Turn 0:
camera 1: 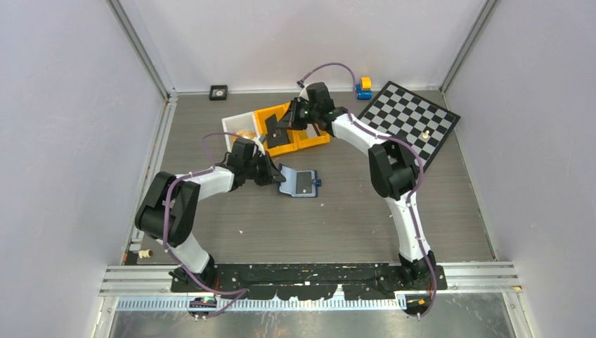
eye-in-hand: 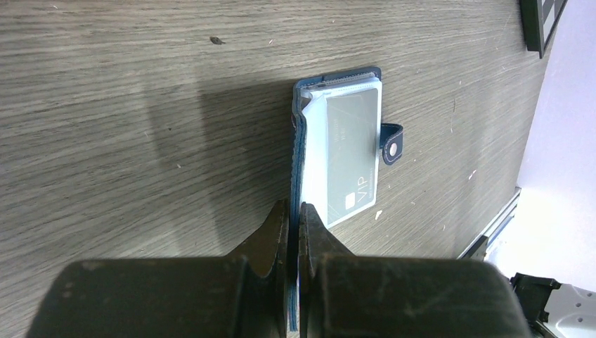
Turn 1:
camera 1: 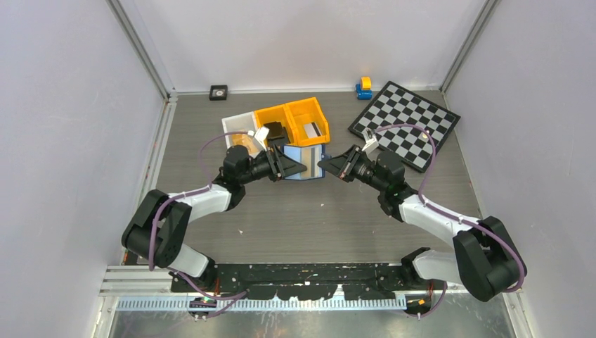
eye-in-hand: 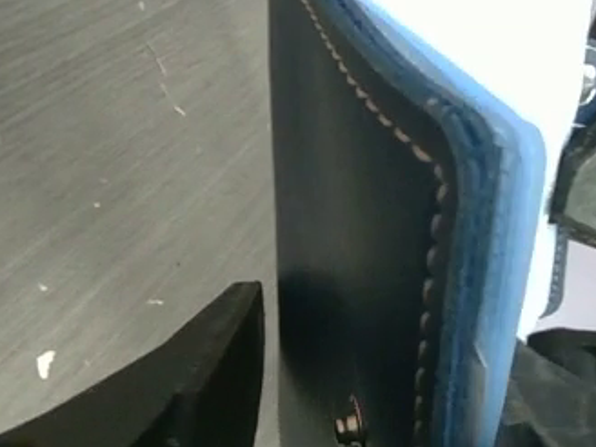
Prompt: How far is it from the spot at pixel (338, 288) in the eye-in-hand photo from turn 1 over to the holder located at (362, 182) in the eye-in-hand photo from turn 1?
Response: 0.020 metres

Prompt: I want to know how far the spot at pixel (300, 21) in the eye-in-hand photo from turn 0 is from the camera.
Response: 0.165 metres

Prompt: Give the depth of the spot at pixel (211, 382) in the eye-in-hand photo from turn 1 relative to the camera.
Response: 0.098 metres

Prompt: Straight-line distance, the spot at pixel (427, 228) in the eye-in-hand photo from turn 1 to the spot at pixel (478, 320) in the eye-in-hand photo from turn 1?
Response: 0.010 metres

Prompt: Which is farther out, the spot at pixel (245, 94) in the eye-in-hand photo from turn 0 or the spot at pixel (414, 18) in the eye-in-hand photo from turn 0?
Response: The spot at pixel (414, 18) in the eye-in-hand photo from turn 0

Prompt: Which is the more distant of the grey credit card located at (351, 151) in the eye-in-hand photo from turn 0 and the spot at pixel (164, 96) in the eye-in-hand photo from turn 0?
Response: The grey credit card located at (351, 151) in the eye-in-hand photo from turn 0

